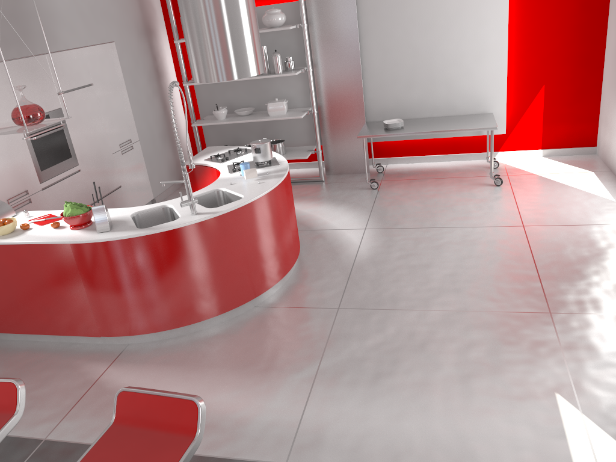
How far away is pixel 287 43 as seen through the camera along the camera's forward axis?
671 centimetres

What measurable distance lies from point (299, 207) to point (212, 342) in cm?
266

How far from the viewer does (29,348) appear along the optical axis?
4.11 metres

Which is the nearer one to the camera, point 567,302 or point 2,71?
point 567,302

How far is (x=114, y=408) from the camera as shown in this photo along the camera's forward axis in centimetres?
214

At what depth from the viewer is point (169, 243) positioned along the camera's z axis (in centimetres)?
370

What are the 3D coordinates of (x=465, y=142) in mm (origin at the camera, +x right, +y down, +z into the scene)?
(2072, -1156, 7000)

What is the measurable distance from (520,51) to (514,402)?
4.85m

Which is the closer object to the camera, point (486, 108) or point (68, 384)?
point (68, 384)

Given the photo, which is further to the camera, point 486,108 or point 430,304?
point 486,108

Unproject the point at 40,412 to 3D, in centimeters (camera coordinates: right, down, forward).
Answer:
(-170, 116, 339)

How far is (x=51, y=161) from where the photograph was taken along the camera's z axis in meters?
5.17

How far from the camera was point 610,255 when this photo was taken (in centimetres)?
432

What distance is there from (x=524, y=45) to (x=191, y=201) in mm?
4725

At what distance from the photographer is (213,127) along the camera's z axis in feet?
24.3

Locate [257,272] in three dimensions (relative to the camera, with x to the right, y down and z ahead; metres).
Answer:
(-0.39, 0.32, 4.18)

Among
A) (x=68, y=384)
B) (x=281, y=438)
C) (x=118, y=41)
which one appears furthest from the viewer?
(x=118, y=41)

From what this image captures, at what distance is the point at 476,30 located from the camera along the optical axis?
242 inches

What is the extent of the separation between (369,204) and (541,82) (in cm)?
266

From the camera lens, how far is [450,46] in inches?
247

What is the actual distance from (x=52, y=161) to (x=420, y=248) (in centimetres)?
362

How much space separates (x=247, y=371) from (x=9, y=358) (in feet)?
6.29

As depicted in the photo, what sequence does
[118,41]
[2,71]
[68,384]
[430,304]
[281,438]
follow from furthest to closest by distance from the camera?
[118,41], [2,71], [430,304], [68,384], [281,438]
